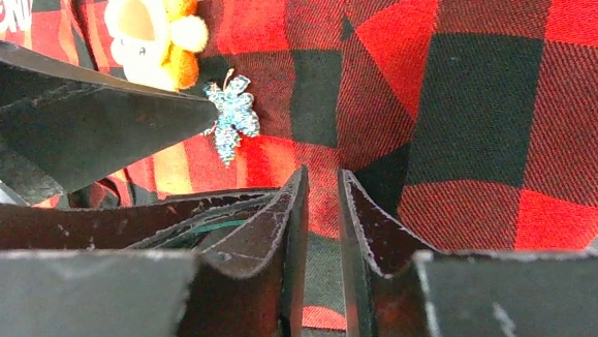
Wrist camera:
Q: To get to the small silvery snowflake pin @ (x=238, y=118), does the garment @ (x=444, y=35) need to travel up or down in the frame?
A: down
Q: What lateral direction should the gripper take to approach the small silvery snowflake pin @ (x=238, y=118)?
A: left
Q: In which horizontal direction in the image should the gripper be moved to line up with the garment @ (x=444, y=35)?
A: right
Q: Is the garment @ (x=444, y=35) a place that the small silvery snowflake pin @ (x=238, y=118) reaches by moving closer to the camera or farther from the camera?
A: closer
